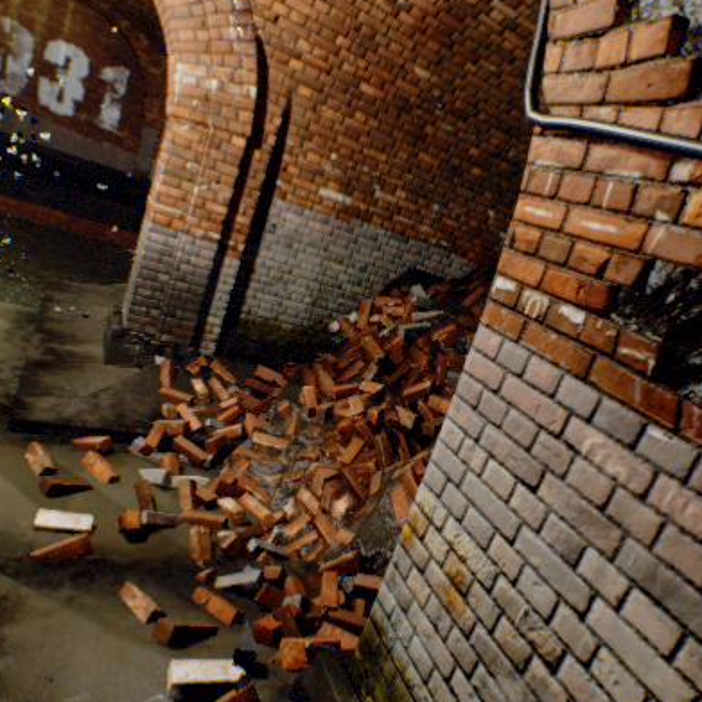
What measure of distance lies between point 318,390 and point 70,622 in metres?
3.11

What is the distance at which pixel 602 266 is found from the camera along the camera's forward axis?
5.21ft

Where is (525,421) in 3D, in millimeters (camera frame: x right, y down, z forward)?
(551, 223, 1761)

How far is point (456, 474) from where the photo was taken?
2.01 meters

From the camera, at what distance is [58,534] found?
370 cm

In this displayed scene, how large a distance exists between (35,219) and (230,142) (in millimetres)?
13517

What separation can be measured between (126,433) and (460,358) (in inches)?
122

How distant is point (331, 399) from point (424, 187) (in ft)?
9.29

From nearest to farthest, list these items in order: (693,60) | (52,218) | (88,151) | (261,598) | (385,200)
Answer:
(693,60) → (261,598) → (385,200) → (52,218) → (88,151)

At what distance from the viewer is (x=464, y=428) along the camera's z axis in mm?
2024

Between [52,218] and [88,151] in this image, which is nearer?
[52,218]

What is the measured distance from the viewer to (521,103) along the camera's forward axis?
6.18m

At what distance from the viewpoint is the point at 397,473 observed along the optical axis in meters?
4.23

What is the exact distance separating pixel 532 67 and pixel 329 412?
3.62 metres

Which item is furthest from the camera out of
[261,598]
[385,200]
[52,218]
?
[52,218]

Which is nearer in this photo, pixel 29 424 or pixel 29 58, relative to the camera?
pixel 29 424

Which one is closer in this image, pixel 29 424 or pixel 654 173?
pixel 654 173

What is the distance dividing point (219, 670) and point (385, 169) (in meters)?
5.27

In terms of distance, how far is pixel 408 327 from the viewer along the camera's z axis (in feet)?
18.5

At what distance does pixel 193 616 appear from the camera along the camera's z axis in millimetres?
3137

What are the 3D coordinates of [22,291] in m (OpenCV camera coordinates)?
(-9.31, -1.64, 17.19)

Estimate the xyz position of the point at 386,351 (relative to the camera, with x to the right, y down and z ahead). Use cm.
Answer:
(38, 1, 575)

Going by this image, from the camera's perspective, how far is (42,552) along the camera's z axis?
3.40 meters
